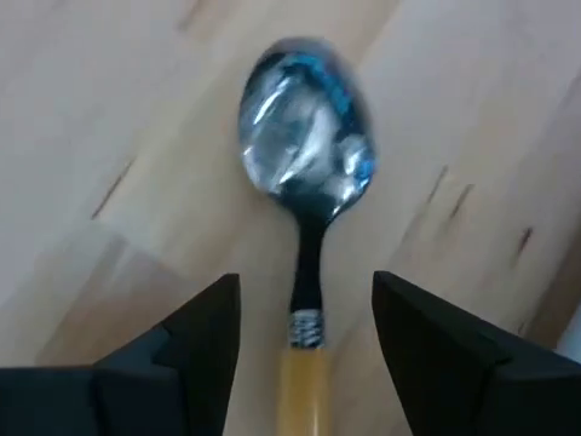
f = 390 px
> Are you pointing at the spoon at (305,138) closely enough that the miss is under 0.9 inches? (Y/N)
N
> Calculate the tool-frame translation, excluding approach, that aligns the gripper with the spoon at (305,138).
left 1 millimetre / up 40 millimetres
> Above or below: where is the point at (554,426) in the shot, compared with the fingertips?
below
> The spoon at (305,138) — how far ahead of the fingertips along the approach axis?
11 millimetres
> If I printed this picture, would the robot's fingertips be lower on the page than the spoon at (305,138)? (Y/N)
Y
